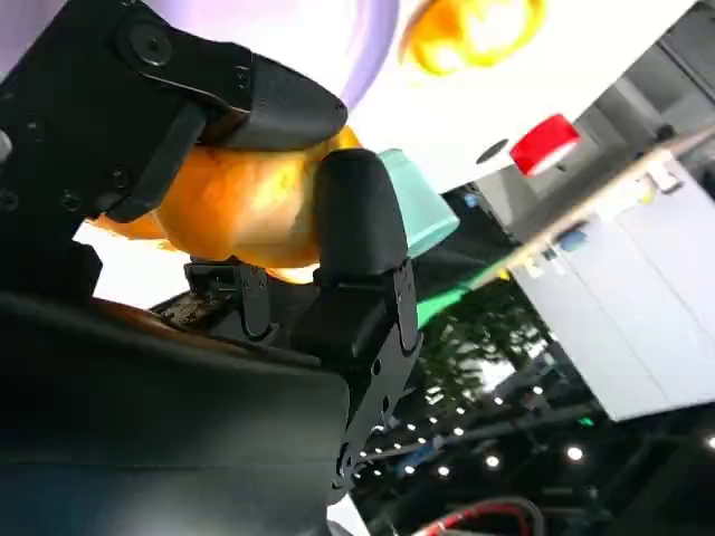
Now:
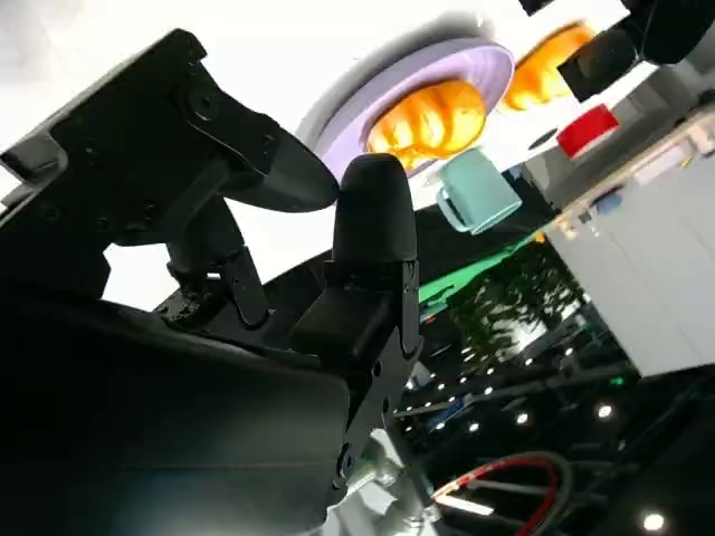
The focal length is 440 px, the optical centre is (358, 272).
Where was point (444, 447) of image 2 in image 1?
[413, 493]
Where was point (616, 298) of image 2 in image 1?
[583, 337]
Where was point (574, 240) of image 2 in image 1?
[539, 277]
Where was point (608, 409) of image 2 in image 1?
[579, 450]
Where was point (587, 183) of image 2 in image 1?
[550, 217]
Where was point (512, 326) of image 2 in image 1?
[480, 366]
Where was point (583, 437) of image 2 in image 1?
[555, 481]
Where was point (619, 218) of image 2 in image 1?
[585, 255]
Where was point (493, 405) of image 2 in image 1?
[463, 448]
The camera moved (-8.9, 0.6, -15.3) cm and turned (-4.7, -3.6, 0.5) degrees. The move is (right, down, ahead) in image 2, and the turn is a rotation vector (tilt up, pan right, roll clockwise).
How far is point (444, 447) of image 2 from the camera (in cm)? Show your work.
In image 1: (413, 493)
Lens distortion: small
Corrected for the turn = (413, 493) rotated by (4.7, 3.6, -0.5) degrees = (441, 451)
Disparity in y = 451 - 447 = 4 px, too small to triangulate
Estimated depth ≈ 550.5 cm
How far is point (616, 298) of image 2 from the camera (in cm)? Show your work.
In image 1: (583, 337)
Lens distortion: small
Corrected for the turn = (583, 337) rotated by (4.7, 3.6, -0.5) degrees = (617, 300)
Disparity in y = 300 - 298 = 2 px, too small to triangulate
Estimated depth ≈ 243.8 cm
